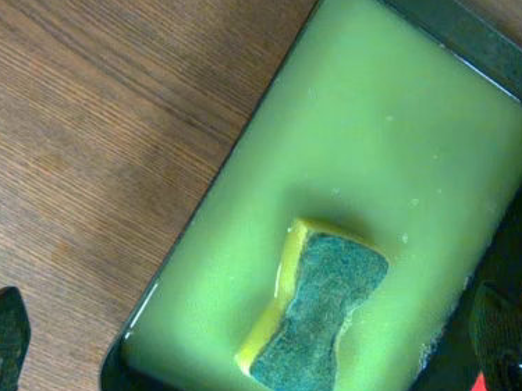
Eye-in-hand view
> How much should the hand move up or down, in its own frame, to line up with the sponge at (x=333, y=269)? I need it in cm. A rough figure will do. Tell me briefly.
Shift 9 centimeters down.
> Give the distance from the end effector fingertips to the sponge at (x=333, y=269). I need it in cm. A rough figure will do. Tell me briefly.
The gap is 16 centimeters.
